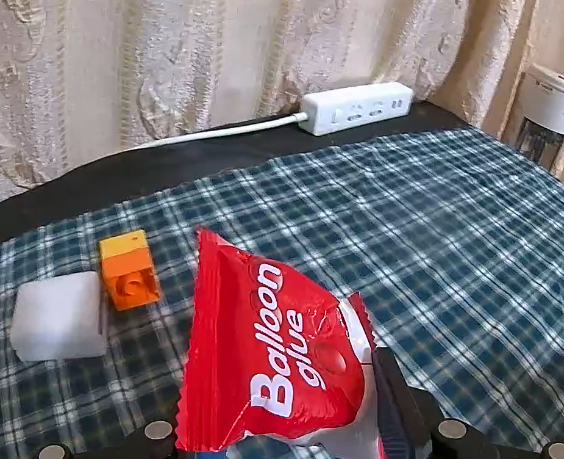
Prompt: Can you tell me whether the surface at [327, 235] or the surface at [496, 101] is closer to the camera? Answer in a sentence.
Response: In the comparison between the surface at [327, 235] and the surface at [496, 101], the closer to the camera is the surface at [327, 235].

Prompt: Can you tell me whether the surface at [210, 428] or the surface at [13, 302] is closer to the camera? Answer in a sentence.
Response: In the comparison between the surface at [210, 428] and the surface at [13, 302], the closer to the camera is the surface at [210, 428].

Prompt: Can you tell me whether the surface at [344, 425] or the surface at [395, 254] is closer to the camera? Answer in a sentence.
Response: In the comparison between the surface at [344, 425] and the surface at [395, 254], the closer to the camera is the surface at [344, 425].

